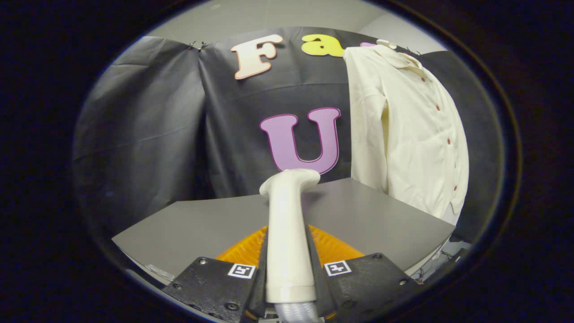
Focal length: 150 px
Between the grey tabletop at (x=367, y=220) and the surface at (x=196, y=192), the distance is 0.50 m.
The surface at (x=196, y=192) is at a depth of 0.43 m.
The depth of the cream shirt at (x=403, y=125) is 0.19 m.
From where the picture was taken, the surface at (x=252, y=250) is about 0.09 m away.
